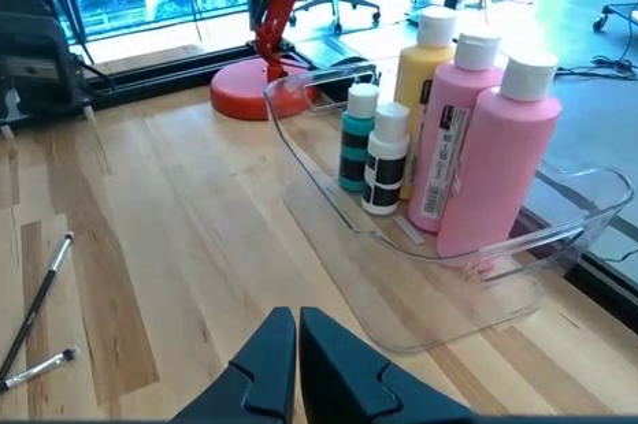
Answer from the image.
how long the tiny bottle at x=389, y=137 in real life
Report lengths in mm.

Around 102 mm long.

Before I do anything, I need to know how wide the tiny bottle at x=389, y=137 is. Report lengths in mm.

It's about 32 mm across.

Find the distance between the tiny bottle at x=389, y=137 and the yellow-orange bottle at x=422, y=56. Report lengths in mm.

Approximately 66 mm.

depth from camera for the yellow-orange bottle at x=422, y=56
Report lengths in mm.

Roughly 346 mm.

